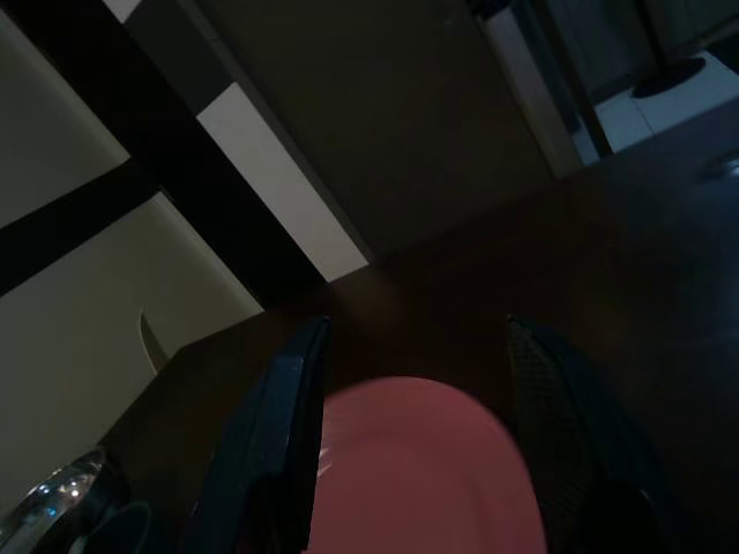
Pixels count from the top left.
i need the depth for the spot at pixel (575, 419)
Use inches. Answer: Approximately 3 in
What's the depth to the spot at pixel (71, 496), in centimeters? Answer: Approximately 52 cm
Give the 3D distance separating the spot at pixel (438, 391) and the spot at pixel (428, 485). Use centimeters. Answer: Approximately 5 cm
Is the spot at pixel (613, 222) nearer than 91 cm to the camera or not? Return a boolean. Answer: True
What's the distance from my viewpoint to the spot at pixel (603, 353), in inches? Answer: Approximately 12 in
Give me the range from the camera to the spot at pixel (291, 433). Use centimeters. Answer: Approximately 7 cm
